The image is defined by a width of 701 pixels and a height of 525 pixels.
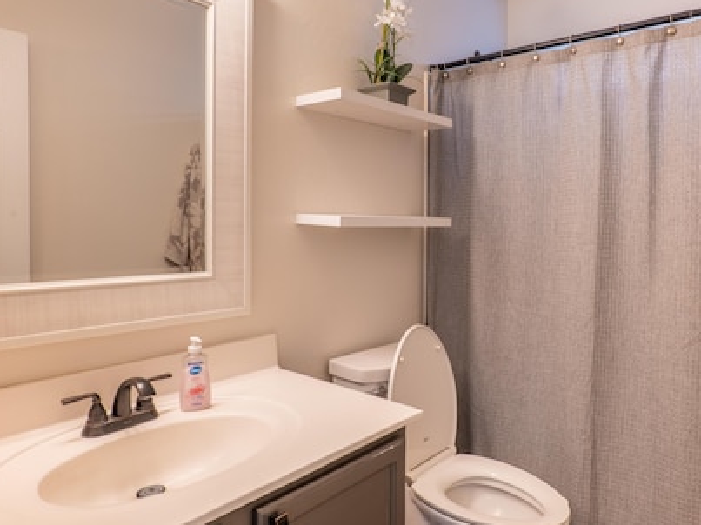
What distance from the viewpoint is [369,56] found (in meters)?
1.80

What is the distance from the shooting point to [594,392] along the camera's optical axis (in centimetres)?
178

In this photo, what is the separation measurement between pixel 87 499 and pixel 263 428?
35cm

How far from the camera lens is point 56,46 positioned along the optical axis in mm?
1152

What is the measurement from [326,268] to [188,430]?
69 centimetres

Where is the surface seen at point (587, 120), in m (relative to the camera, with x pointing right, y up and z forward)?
(0.83, 0.50, 1.74)

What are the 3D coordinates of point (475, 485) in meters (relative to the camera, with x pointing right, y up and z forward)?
(0.42, -0.74, 1.72)

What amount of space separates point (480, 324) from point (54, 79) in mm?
1601

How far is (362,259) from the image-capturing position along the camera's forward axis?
1873 mm

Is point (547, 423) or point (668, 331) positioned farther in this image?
point (547, 423)

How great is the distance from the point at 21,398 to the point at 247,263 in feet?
1.91

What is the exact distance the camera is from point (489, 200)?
6.59 ft

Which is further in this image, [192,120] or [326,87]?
[326,87]

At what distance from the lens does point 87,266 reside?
1215 millimetres

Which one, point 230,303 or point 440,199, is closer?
point 230,303

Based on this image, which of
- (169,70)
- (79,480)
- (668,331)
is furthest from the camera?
(668,331)

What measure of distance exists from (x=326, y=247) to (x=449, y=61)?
40.7 inches

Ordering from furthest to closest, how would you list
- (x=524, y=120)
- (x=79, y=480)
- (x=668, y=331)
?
(x=524, y=120) > (x=668, y=331) > (x=79, y=480)

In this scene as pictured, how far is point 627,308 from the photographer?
1.70 m

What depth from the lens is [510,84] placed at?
6.33ft

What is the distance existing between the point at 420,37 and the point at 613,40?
719 mm

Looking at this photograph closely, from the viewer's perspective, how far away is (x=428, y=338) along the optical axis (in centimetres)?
177

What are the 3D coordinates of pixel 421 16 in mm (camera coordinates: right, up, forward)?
(288, 981, 2016)
